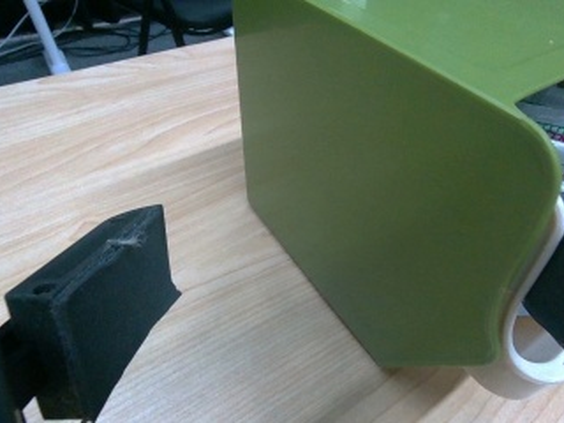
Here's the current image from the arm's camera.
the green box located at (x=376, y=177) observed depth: 11.4cm
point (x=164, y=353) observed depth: 17.1cm
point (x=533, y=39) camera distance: 10.1cm
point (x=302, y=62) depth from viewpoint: 12.5cm
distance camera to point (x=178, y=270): 20.1cm
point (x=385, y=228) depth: 12.0cm
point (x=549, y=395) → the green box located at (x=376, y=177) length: 13.1cm
